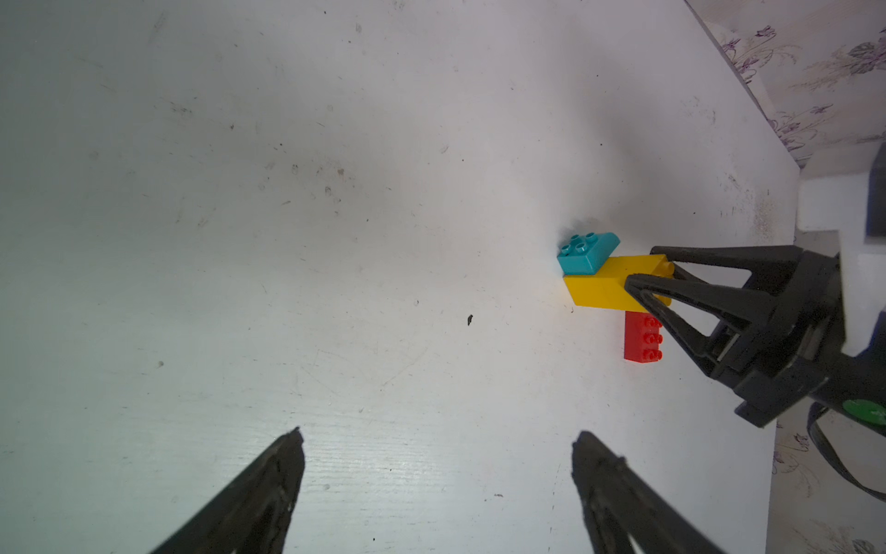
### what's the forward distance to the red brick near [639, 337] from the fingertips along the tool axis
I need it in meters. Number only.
0.205

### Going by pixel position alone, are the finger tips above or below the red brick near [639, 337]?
below

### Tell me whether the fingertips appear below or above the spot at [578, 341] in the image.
below

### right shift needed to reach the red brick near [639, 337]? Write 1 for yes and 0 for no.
1

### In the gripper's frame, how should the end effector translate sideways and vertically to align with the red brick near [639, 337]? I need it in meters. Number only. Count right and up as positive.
(0.217, -0.120)

